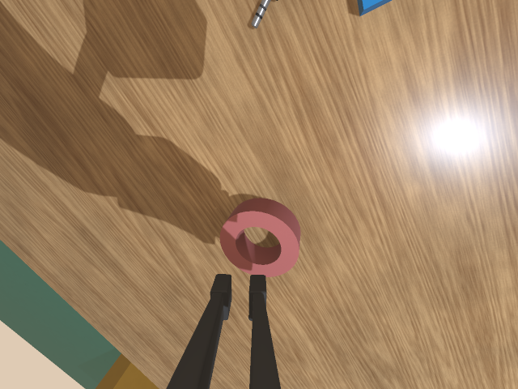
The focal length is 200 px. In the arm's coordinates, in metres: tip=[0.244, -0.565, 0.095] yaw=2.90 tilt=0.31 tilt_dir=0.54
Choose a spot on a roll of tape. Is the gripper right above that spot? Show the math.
Roll of tape: at (253, 253)
Going straight down, the gripper lands at: (256, 245)
Gap right in the picture ≈ 0.000 m
Gap up in the picture ≈ 0.000 m
Picture right, in the arm's axes = (cos(yaw), sin(yaw)) = (cos(2.90), sin(2.90)) = (-0.971, 0.239)
Picture up, in the arm's axes = (-sin(yaw), cos(yaw)) = (-0.239, -0.971)
Move = gap right · picture right + gap up · picture up = 0.000 · (-0.971, 0.239) + 0.000 · (-0.239, -0.971) = (0.000, 0.000) m
Target = tip + move = (0.244, -0.565) + (0.000, 0.000) = (0.244, -0.565) m
Length of the move = √(0.000² + 0.000²) = 0.000 m
Lined up (within 0.02 m)? 0.000 < 0.02, so yes
